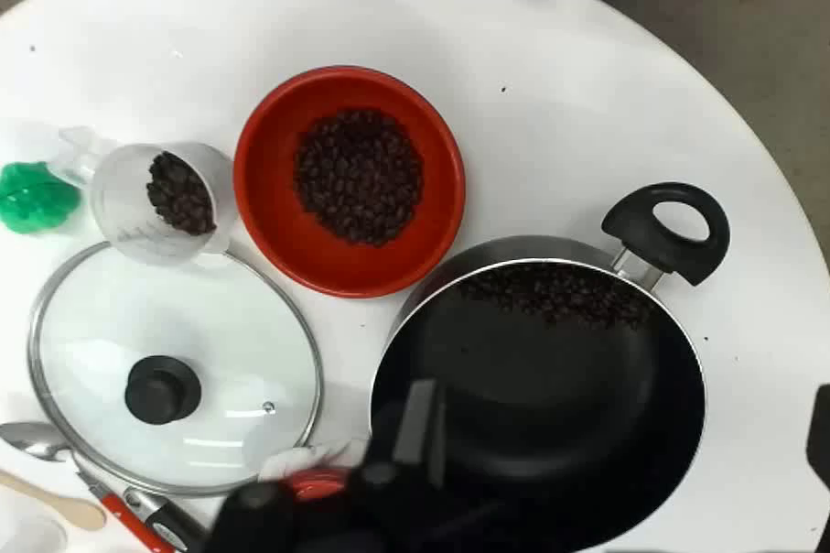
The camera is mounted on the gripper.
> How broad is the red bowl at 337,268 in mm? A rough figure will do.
150
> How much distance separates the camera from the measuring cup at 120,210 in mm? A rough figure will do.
525
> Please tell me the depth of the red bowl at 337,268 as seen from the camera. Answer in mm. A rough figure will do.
474
